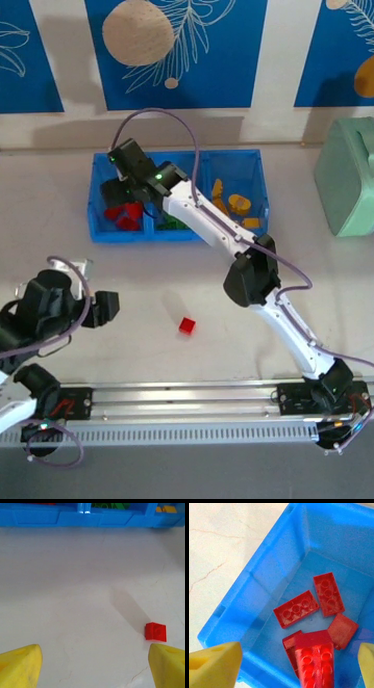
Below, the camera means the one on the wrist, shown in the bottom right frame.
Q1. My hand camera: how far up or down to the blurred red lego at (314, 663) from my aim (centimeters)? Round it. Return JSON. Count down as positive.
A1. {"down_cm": 3}

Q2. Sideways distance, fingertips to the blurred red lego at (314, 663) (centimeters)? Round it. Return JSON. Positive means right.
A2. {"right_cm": 1}

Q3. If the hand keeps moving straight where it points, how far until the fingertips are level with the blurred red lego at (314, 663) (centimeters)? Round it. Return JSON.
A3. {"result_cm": 1}

